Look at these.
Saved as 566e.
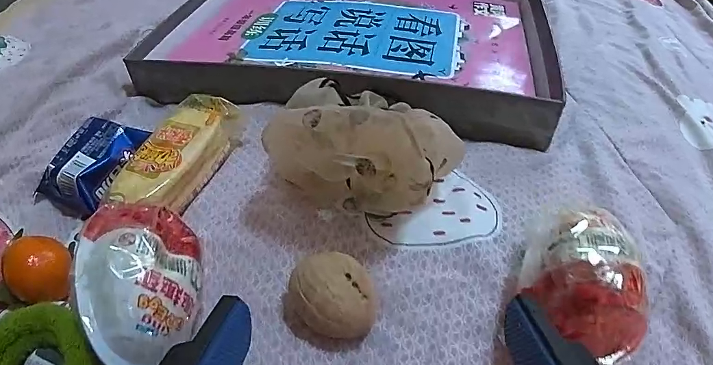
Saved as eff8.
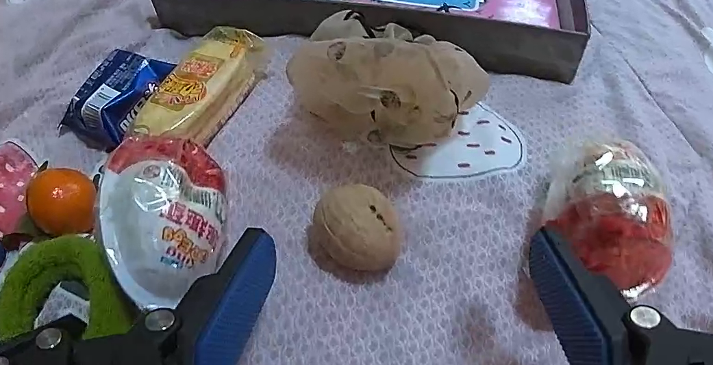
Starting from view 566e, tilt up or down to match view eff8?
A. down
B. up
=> A. down
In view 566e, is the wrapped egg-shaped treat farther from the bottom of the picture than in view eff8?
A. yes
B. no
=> B. no
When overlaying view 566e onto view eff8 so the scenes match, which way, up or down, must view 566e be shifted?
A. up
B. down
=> A. up
